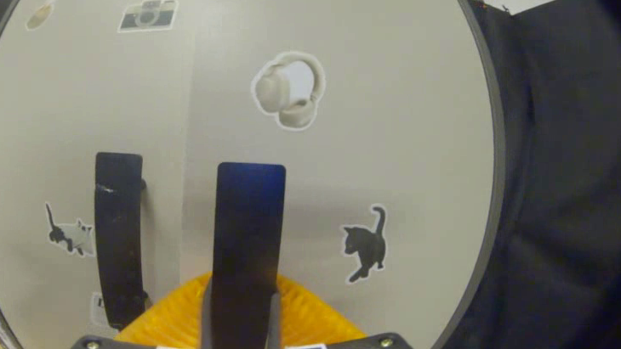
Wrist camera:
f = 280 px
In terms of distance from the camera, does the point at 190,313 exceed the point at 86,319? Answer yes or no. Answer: No
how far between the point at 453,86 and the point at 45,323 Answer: 44.5 cm
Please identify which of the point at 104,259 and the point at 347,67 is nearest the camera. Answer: The point at 104,259
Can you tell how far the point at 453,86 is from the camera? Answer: 18.1 cm
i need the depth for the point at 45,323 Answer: 13.1 cm
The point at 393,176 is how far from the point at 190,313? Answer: 14.2 cm
